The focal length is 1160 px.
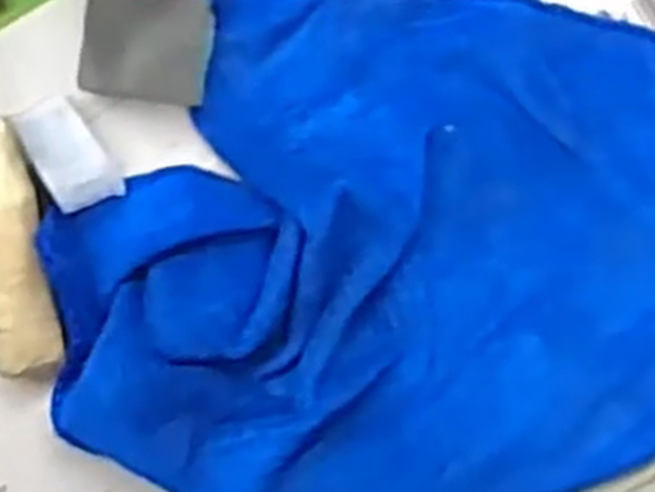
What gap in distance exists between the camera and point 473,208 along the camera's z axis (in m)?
0.443

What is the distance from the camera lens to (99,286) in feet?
1.379

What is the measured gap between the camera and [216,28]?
1.379 feet

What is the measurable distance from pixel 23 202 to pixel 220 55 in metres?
0.089

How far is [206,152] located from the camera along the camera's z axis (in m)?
0.428

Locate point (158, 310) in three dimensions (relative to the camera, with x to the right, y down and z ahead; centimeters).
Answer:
(-6.0, 2.2, 41.7)

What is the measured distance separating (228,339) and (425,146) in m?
0.101

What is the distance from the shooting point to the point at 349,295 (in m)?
0.433

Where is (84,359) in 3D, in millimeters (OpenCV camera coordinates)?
(-86, 39, 416)

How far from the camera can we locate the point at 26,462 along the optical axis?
0.434 meters

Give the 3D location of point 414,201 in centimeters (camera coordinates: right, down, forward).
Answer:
(3.2, -1.7, 43.0)

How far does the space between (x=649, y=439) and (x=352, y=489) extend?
0.119 metres

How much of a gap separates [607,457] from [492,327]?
0.068m

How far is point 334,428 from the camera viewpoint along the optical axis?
43.8 cm

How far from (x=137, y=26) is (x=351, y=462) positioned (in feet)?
0.584

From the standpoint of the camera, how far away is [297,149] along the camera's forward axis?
42.0 cm

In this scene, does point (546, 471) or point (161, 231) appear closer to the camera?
point (161, 231)

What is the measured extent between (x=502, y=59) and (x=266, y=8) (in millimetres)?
93

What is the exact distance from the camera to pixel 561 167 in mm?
444
